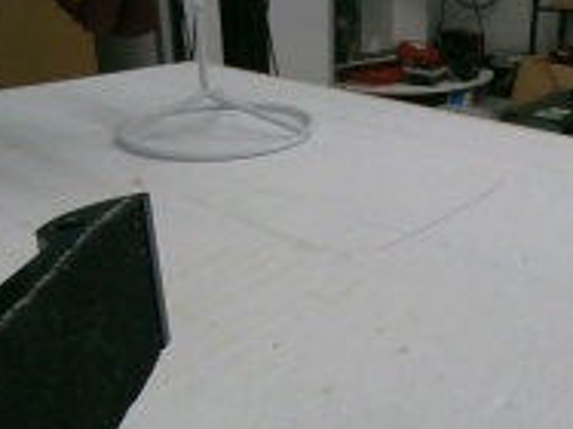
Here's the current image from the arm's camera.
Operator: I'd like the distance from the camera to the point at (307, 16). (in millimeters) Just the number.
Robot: 2696
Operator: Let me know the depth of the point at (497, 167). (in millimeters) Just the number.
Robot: 399
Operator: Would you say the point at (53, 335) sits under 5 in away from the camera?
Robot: Yes.
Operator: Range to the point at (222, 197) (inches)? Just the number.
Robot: 14.8
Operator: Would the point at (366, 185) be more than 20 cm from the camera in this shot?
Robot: Yes.
